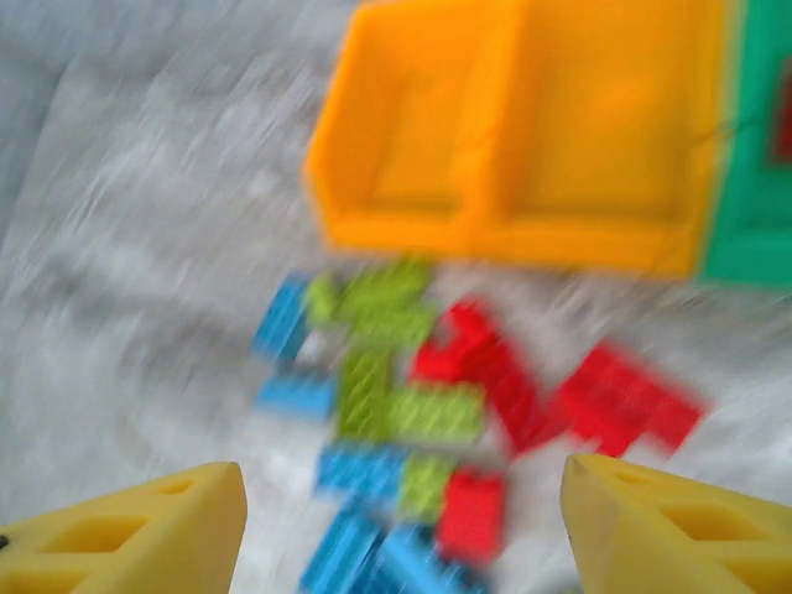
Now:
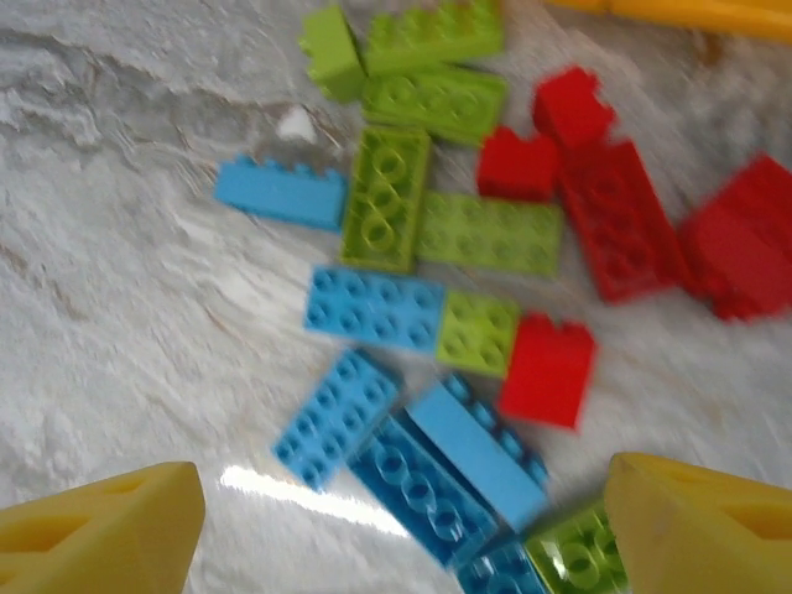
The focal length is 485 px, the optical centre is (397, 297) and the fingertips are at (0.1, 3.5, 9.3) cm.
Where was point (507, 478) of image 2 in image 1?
out of view
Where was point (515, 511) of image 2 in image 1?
out of view
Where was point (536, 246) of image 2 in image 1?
[462, 418]
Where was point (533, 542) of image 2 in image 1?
out of view
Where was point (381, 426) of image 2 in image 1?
[366, 563]
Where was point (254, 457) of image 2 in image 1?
out of view
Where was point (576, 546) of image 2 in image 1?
out of view
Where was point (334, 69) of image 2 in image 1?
[322, 316]
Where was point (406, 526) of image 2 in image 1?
out of view
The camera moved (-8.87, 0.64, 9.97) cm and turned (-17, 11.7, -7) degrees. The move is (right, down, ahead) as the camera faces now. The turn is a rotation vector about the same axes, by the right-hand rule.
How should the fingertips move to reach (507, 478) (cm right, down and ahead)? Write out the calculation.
Same point in image 1: out of view, so can't triangulate
Depth ≈ 19.3 cm
Right of the camera = (x − centre x) × depth ÷ focal length = (507 − 397) × 19.3 ÷ 485 = 4.4 cm
Down from the camera = (y − centre y) × depth ÷ focal length = (478 − 297) × 19.3 ÷ 485 = 7.2 cm
Offset = (right, down, depth) − fingertips = (4.4, 7.2, 19.3) − (0.1, 3.5, 9.3) = (4.3, 3.7, 10.0) cm
Between the fingers? no
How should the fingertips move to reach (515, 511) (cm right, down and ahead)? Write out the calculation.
Same point in image 1: out of view, so can't triangulate
Depth ≈ 19.1 cm
Right of the camera = (x − centre x) × depth ÷ focal length = (515 − 397) × 19.1 ÷ 485 = 4.6 cm
Down from the camera = (y − centre y) × depth ÷ focal length = (511 − 297) × 19.1 ÷ 485 = 8.4 cm
Offset = (right, down, depth) − fingertips = (4.6, 8.4, 19.1) − (0.1, 3.5, 9.3) = (4.5, 4.9, 9.8) cm
Between the fingers? no
